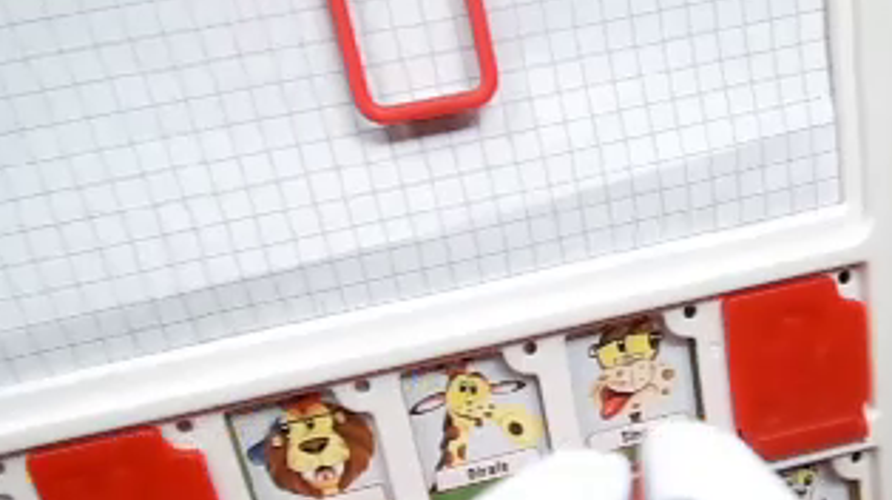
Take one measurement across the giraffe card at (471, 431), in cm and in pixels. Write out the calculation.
Actual span ≈ 2.5 cm
Opposite edges: (419, 445), (543, 414)
Apparent span = √((543 − 419)² + (445 − 414)²) = 128 px
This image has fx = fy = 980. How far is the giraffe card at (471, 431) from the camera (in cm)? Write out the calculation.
Distance = focal length × actual span ÷ apparent span = 980 × 2.5 ÷ 128 = 19.1 cm
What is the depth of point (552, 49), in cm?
16.4
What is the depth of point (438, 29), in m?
0.158
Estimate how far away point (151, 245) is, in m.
0.160
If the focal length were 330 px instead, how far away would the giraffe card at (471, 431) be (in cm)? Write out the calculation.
Distance = focal length × actual span ÷ apparent span = 330 × 2.5 ÷ 128 = 6.4 cm
